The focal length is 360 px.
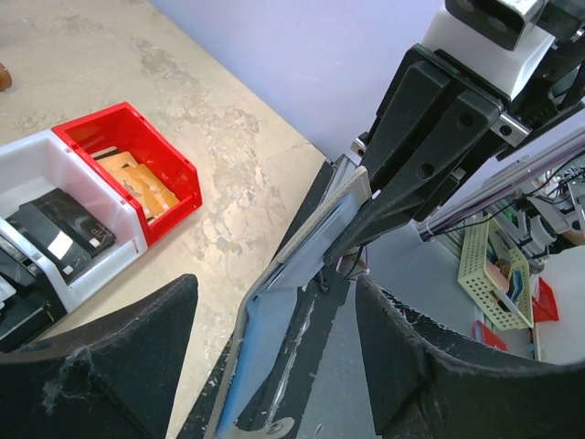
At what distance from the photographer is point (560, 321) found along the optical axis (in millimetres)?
2772

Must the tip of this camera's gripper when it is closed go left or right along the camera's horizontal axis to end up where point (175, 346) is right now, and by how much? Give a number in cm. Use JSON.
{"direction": "left", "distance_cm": 3.2}

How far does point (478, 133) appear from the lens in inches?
6.97

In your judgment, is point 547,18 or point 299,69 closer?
point 547,18

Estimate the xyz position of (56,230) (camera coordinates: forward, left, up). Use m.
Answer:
(0.428, 0.293, -0.010)

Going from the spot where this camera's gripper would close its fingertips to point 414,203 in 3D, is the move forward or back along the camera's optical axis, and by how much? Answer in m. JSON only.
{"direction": "forward", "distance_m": 0.078}

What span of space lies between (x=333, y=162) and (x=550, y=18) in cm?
76.9

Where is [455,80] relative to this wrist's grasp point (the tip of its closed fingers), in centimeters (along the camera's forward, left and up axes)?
(3.4, -9.0, 9.8)

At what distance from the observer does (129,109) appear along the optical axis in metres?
0.508

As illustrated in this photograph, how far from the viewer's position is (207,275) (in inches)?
21.32

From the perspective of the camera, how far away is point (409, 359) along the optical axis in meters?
0.080

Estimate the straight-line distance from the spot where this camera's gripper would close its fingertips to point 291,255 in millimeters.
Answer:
28

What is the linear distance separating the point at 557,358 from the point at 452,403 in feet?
10.937

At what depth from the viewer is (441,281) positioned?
2.970 ft

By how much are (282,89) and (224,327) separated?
58.5 cm

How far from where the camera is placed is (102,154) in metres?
0.533

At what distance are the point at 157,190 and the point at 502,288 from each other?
85.0 cm

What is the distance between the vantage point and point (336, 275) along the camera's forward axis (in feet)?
2.277

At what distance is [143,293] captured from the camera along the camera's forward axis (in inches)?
18.65

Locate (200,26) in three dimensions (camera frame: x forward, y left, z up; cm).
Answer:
(82.1, 22.5, 45.6)

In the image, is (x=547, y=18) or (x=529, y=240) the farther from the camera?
(x=529, y=240)

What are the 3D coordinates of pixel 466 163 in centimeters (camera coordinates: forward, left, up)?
(21.8, -10.5, 3.7)

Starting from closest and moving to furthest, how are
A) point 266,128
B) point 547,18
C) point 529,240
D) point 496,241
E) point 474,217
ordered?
point 547,18 → point 266,128 → point 474,217 → point 496,241 → point 529,240

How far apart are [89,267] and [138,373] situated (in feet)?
1.302

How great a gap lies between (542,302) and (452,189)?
3283 millimetres

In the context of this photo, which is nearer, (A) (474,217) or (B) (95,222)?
(B) (95,222)

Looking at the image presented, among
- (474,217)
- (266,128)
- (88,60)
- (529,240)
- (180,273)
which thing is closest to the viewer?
(180,273)
